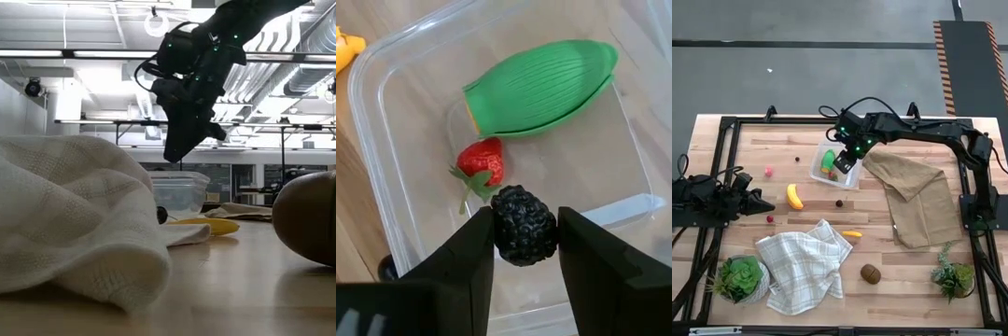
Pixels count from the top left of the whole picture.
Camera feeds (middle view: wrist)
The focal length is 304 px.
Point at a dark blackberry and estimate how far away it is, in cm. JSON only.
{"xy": [524, 226], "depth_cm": 9.7}
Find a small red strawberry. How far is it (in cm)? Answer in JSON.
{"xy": [482, 162], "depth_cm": 18.4}
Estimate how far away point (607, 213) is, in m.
0.197
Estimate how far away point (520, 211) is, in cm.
9.8
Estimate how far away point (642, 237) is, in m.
0.192
